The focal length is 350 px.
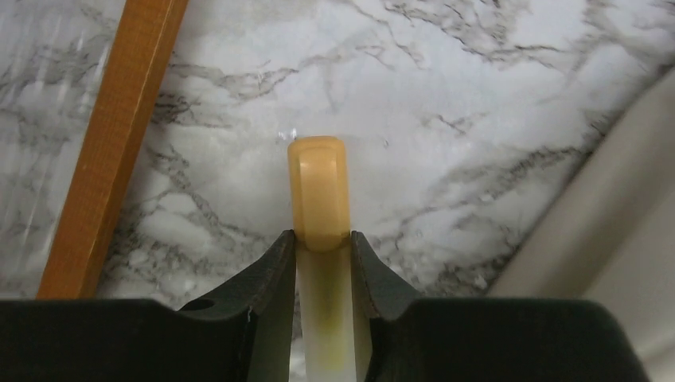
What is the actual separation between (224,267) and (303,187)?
7.3cm

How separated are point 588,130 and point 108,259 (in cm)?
25.4

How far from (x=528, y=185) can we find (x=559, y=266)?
0.140 feet

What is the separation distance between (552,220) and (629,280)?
54mm

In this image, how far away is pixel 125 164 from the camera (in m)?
0.143

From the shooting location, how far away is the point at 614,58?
17.1cm

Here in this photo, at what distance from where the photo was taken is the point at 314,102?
0.165 m

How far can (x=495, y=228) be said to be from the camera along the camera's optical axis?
0.182 meters

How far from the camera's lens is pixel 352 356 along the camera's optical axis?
6.01 inches

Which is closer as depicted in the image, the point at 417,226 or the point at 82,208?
the point at 82,208

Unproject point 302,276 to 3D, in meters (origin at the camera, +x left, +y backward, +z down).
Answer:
(0.016, -0.146, 0.035)

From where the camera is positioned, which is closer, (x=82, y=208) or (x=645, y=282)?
(x=645, y=282)

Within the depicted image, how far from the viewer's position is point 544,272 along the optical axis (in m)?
0.166

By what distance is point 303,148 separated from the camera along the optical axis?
0.134 m

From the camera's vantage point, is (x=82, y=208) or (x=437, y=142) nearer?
(x=82, y=208)

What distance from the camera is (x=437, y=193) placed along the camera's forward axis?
0.177 metres

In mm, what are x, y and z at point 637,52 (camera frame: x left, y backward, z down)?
(-149, -171, -71)
